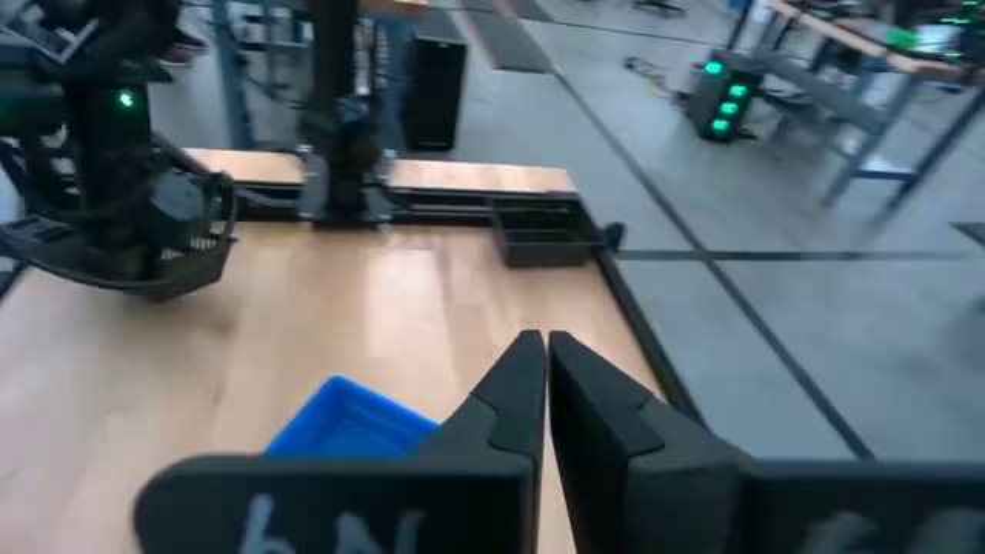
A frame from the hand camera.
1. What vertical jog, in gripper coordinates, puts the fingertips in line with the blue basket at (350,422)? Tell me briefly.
You'd move 0.240m down.
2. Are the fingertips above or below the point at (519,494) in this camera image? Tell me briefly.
The fingertips appear above the point at (519,494) in the camera image.
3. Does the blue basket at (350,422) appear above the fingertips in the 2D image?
No.
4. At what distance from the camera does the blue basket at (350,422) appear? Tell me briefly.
Depth: 0.466m.
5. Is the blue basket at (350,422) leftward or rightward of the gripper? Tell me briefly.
That's left.
